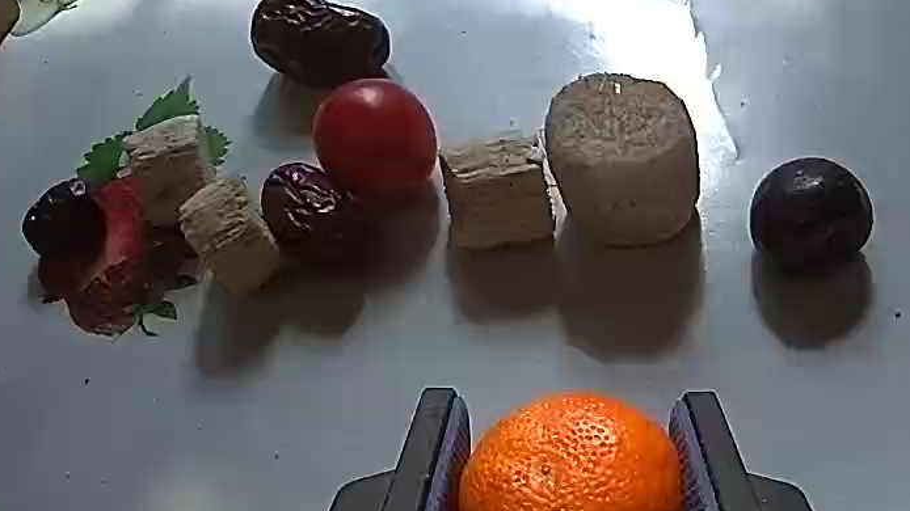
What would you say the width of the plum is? 2.7 cm.
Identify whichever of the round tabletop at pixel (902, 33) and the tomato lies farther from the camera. The round tabletop.
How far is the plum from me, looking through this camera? 16.1 cm.
